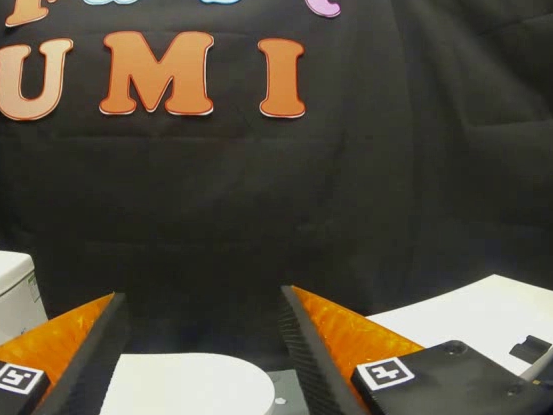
1. Tell me how far into the scene pixel 136,304 sits, measured from the camera.
40.8 inches.
2. How far is pixel 32,110 from pixel 136,304?
33.9 inches.
3. Is it more than 30 inches from the camera to pixel 293,92? Reply YES or NO.
YES.
4. Let me know the depth of pixel 275,72.
42.7 inches.
5. For this image, determine the depth of pixel 126,48.
34.8 inches.
6. Report the depth value at pixel 208,86.
39.5 inches.
